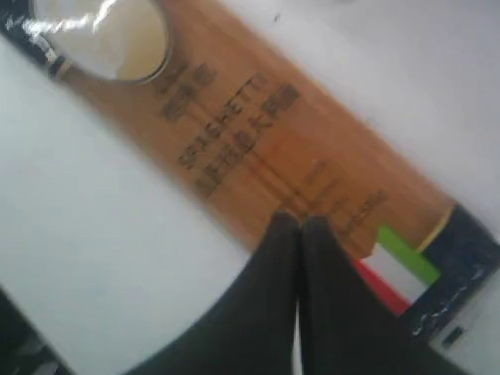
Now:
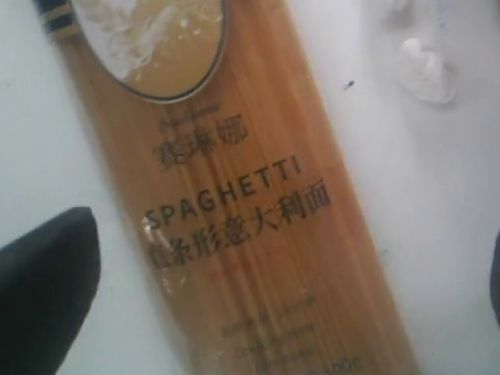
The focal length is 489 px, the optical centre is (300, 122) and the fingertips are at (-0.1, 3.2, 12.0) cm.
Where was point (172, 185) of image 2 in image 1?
[184, 132]
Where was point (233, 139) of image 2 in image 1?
[209, 80]
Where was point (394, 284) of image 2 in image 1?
[390, 139]
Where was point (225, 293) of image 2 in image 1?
[260, 188]
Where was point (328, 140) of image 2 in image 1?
[279, 57]
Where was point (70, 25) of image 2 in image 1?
[64, 61]
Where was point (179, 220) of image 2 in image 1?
[202, 152]
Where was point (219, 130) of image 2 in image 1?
[196, 79]
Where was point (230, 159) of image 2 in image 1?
[214, 95]
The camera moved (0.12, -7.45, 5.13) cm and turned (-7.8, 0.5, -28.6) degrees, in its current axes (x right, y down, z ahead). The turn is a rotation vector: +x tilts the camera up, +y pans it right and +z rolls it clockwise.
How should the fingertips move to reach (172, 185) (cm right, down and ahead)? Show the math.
In image 1: (184, 132)
Lens distortion: small
With the camera's turn undone = (184, 132) rotated by (7.8, -0.5, 28.6) degrees = (204, 9)
Parallax in y = 9 − 185 = -176 px
Pixels from centre = 9 − 122 = -113 px
Depth = (focal length × move down − pixels from centre × move ahead) ÷ parallax = (489 × (-7.45) − (-113) × 5.13) ÷ (-176) = (-3643.05 − (-579.69)) ÷ (-176) = -3063.36 ÷ (-176) = 17.4 cm
Right of the camera = (x − centre x) × depth ÷ focal length = (172 − 300) × 17.4 ÷ 489 = -4.6 cm
Down from the camera = (y − centre y) × depth ÷ focal length = (185 − 122) × 17.4 ÷ 489 = 2.2 cm
From the fingertips = (right, down, depth) − fingertips = (-4.6, 2.2, 17.4) − (-0.1, 3.2, 12.0) = (-4.5, -1.0, 5.4) cm
Between the fingers? no
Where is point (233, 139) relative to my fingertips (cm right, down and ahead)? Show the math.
In image 1: (209, 80)
Lens distortion: small
With the camera's turn undone = (209, 80) rotated by (7.8, -0.5, 28.6) degrees = (251, -27)
Parallax in y = -27 − 139 = -166 px
Pixels from centre = -27 − 122 = -149 px
Depth = (focal length × move down − pixels from centre × move ahead) ÷ parallax = (489 × (-7.45) − (-149) × 5.13) ÷ (-166) = (-3643.05 − (-764.37)) ÷ (-166) = -2878.68 ÷ (-166) = 17.3 cm
Right of the camera = (x − centre x) × depth ÷ focal length = (233 − 300) × 17.3 ÷ 489 = -2.4 cm
Down from the camera = (y − centre y) × depth ÷ focal length = (139 − 122) × 17.3 ÷ 489 = 0.6 cm
From the fingertips = (right, down, depth) − fingertips = (-2.4, 0.6, 17.3) − (-0.1, 3.2, 12.0) = (-2.3, -2.6, 5.3) cm
Between the fingers? no
